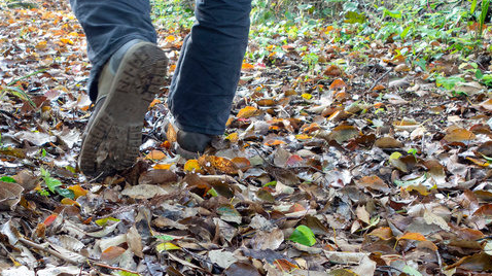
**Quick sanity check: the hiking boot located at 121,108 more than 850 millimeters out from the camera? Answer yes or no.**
yes

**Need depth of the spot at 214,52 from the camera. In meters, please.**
1.42 meters

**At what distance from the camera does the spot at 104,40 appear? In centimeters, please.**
123 centimeters

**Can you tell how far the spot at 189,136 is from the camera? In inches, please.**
59 inches

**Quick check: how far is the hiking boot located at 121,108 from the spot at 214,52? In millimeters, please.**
293 millimeters

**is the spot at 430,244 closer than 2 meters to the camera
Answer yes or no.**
yes

